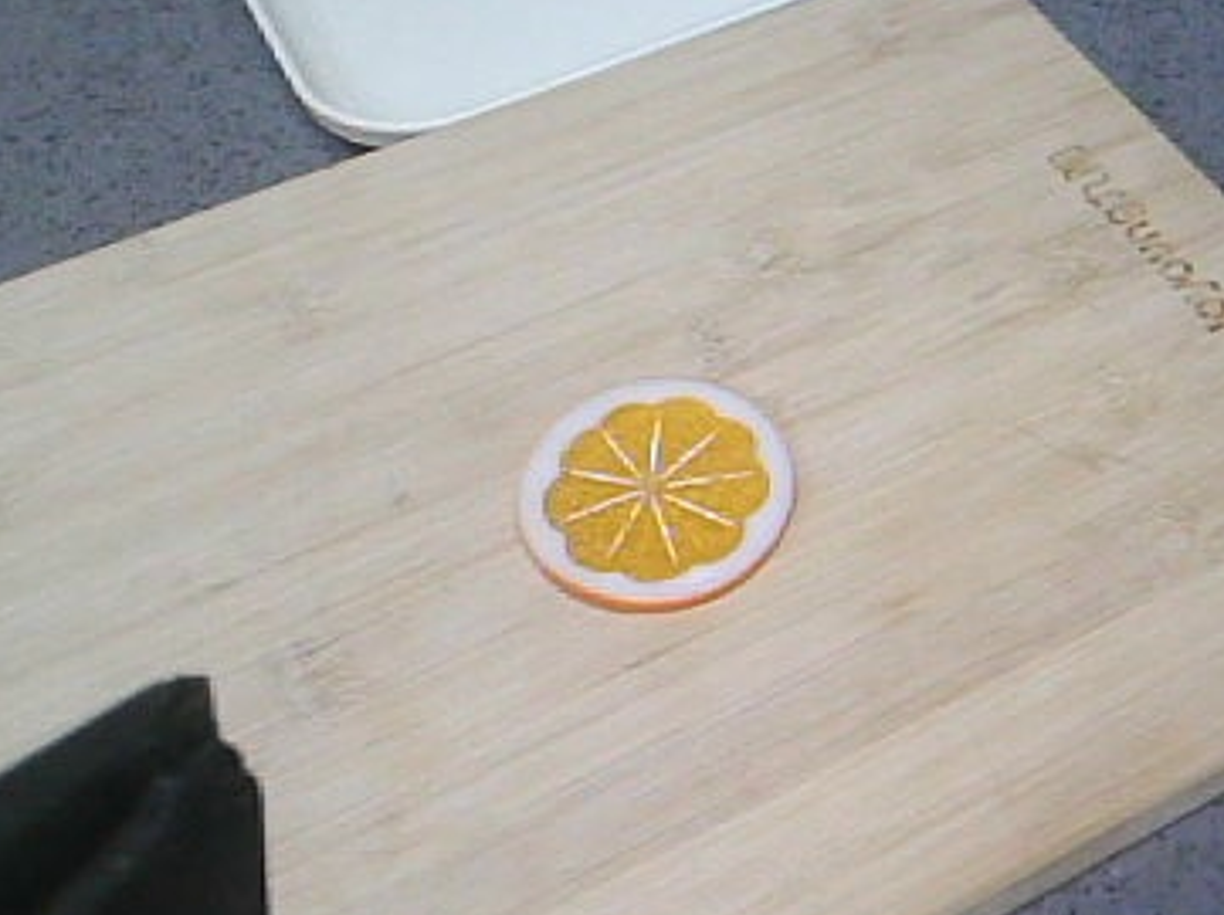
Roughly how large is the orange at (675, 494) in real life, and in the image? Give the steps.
Actual size ≈ 5.6 cm
Edge pixels: (523, 494), (791, 494)
Size in the image = 791 − 523 = 268 px
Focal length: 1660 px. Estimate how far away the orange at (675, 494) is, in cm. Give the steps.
Depth = focal length × actual size ÷ size in the image = 1660 × 5.6 ÷ 268 = 34.7 cm
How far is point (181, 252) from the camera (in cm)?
39.4
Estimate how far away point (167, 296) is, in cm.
38.5
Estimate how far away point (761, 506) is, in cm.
34.4
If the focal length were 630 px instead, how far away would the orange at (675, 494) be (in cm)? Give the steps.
Depth = focal length × actual size ÷ size in the image = 630 × 5.6 ÷ 268 = 13.2 cm
